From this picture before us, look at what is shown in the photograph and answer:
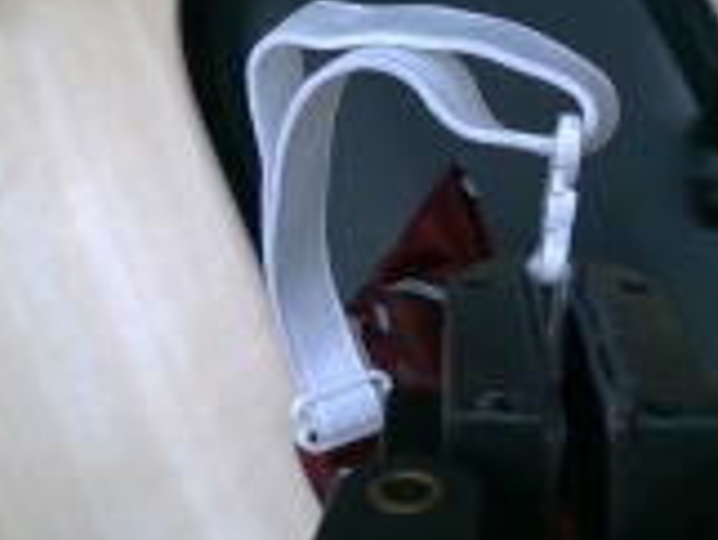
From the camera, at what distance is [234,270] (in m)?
0.33

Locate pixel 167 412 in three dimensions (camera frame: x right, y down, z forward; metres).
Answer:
(-0.062, 0.047, 0.328)

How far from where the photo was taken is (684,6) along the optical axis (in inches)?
11.99

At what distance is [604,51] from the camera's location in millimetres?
311

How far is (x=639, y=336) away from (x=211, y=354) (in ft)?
0.83

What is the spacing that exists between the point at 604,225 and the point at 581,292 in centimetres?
21.5

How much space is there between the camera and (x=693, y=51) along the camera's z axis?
11.93 inches

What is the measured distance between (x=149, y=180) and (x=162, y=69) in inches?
1.55

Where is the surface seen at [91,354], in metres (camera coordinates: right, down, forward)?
(-0.089, 0.028, 0.336)

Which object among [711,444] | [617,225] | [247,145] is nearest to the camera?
[711,444]

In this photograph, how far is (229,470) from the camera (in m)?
0.32

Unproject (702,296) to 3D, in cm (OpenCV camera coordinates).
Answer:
(10.8, 0.8, 29.6)

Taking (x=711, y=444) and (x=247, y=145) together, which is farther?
(x=247, y=145)

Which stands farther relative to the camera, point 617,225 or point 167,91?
point 167,91

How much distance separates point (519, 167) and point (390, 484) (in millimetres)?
250

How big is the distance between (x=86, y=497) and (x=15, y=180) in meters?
0.11

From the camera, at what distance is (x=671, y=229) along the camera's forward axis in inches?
11.82

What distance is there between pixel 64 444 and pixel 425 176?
150 mm

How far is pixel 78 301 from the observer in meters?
0.34

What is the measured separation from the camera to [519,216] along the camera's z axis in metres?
0.31

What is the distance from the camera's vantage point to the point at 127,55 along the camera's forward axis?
34.6 centimetres

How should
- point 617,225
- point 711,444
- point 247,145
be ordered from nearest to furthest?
point 711,444, point 617,225, point 247,145
